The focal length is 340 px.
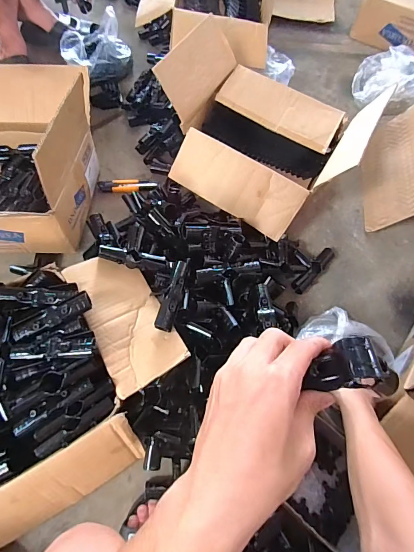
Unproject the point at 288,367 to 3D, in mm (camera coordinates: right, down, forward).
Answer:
(57, 63, 249)

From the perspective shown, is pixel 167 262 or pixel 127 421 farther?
pixel 167 262

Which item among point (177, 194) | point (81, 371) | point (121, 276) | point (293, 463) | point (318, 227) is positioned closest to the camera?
point (293, 463)

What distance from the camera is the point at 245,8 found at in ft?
3.38

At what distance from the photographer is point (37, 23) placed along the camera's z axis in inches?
38.88

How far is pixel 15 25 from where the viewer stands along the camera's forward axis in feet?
3.08

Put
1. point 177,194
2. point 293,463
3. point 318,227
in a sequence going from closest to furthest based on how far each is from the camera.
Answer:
point 293,463
point 177,194
point 318,227

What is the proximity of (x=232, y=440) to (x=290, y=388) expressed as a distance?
0.166ft

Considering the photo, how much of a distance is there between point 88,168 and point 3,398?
0.50 m

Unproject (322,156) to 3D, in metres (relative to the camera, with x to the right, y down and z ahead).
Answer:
(0.285, -0.297, 0.831)

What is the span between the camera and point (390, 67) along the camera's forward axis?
981mm

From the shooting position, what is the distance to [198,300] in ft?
2.19

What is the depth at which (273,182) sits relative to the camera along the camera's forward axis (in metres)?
0.76

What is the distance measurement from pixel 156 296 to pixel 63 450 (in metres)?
0.29

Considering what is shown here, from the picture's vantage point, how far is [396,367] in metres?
0.67

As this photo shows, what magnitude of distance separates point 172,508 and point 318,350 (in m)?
0.15

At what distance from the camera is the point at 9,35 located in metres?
0.94

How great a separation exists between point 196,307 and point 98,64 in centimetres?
78.6

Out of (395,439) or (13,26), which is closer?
(395,439)

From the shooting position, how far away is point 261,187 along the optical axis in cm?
76.8

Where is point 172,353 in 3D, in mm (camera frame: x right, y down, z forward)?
(-62, 133, 619)

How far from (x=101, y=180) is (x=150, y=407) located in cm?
59.3

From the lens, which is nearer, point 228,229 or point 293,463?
point 293,463
